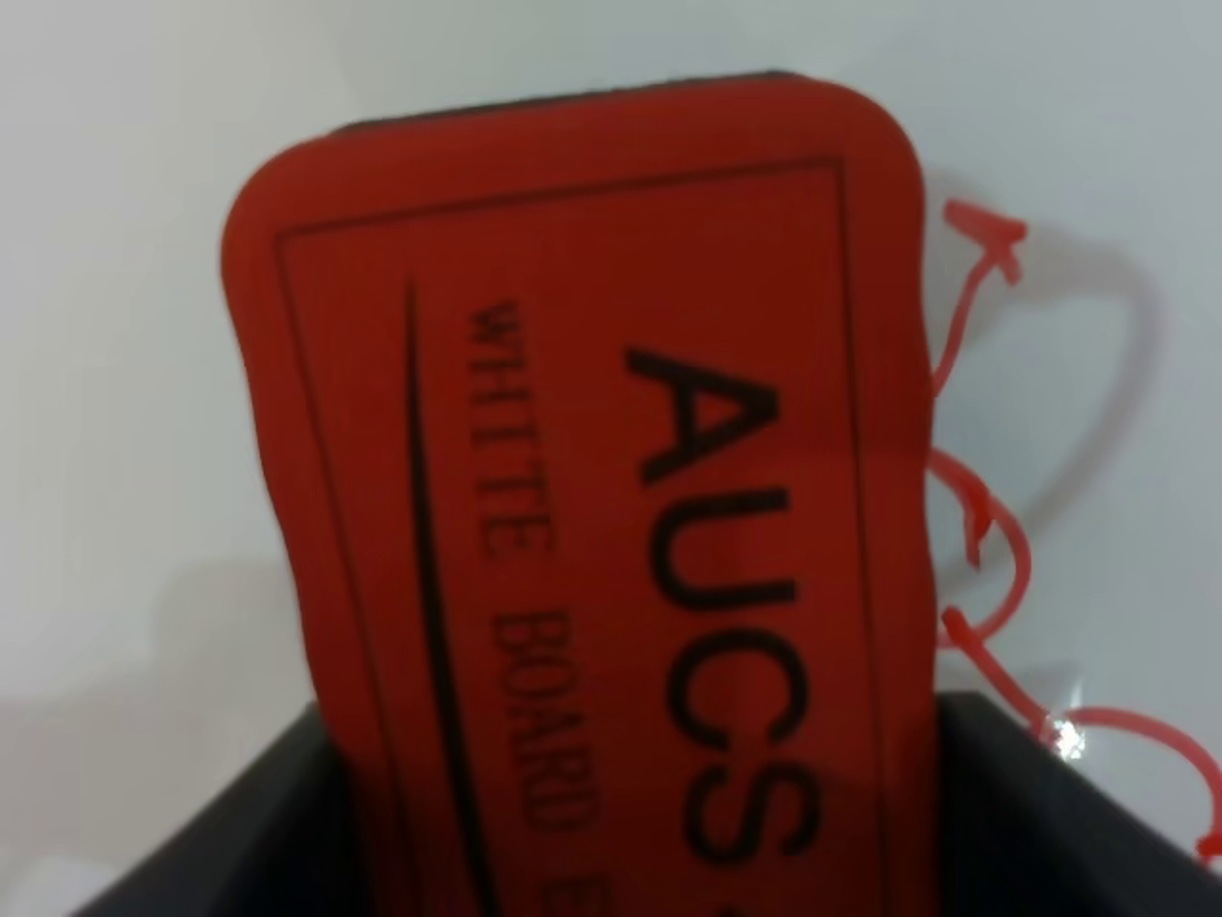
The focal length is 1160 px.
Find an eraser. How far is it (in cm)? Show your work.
Position in the image: (592, 516)
Edges: (278, 522), (923, 493)
Span in the image = sqrt((923 - 278)**2 + (522 - 493)**2) = 646 px
Real span ~ 5.5 cm
Depth = focal length * real span / span in the image = 1160 * 5.5 / 646 = 9.9 cm
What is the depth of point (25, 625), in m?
0.19
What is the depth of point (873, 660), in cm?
10.3
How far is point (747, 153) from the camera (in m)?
0.09
